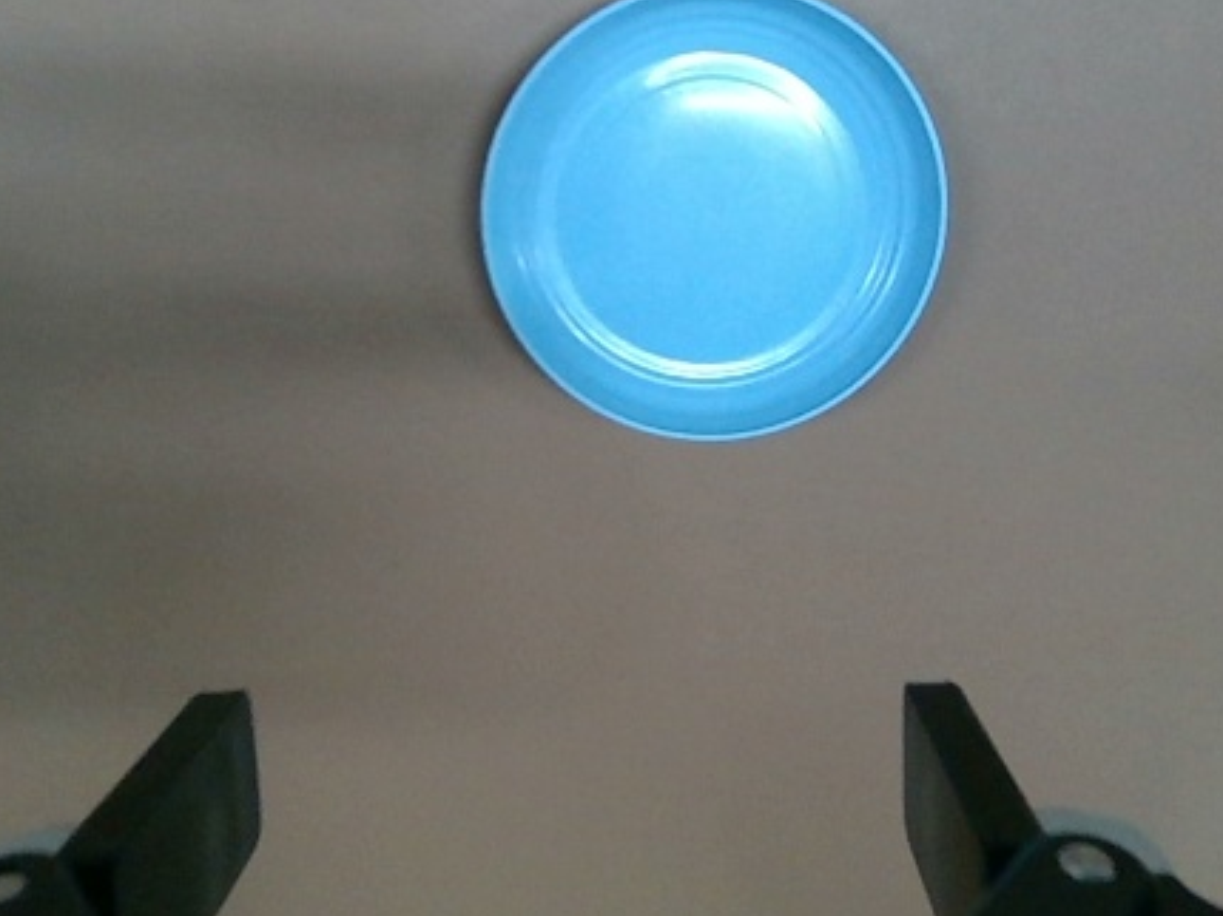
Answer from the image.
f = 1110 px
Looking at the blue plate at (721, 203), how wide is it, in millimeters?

196 millimeters.

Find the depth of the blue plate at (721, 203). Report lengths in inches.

18.9 inches.

